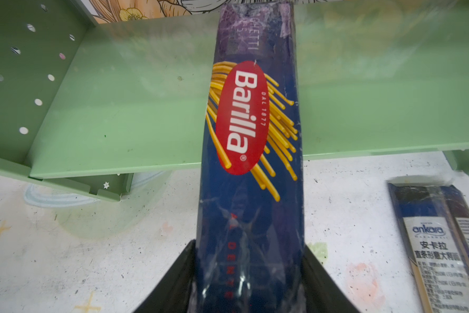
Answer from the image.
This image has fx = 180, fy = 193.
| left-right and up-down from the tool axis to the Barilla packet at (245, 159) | 0.1 cm left; 4.6 cm up |
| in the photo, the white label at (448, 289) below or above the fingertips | below |
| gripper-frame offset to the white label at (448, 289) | 20.9 cm right; 11.6 cm down; 4.1 cm forward |
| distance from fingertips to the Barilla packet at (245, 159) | 4.7 cm |
